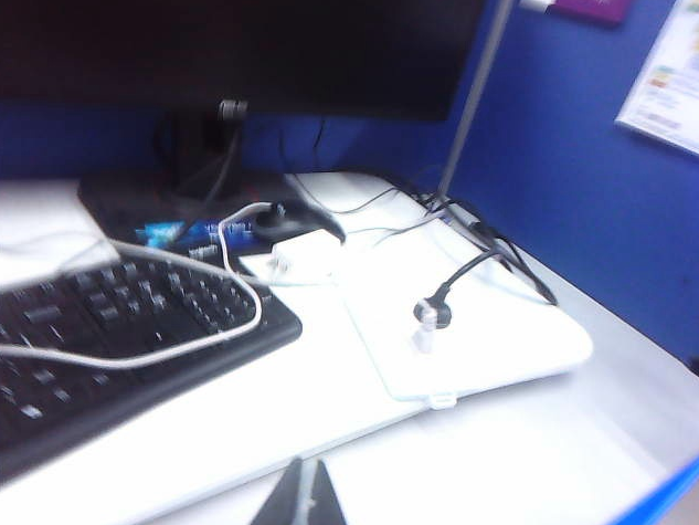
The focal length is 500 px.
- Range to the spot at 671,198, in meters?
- Close to 0.649m.
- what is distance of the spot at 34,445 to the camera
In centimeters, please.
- Approximately 29.4cm.
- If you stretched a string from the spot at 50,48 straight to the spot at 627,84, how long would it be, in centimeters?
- Straight line: 67.8cm.
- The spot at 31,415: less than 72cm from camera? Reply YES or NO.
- YES
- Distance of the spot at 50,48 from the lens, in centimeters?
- 41.6cm.
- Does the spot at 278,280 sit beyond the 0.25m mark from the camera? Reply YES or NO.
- YES
